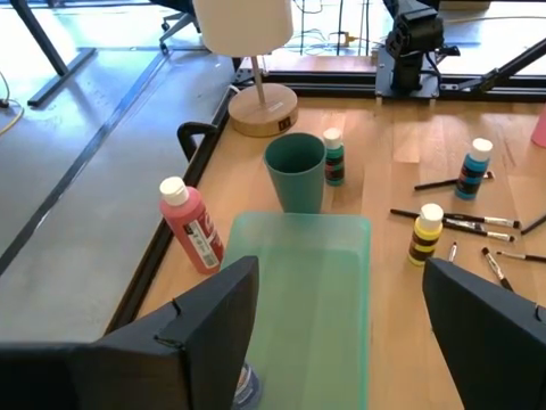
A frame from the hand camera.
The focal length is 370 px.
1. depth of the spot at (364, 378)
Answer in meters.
0.410 m.
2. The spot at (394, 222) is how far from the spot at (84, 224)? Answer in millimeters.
1676 mm.
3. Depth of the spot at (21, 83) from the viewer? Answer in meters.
2.867 m.
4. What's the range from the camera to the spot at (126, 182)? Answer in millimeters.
1992 mm.
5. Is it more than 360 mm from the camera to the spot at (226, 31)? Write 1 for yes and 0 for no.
1
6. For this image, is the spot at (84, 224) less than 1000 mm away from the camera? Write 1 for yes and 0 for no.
0
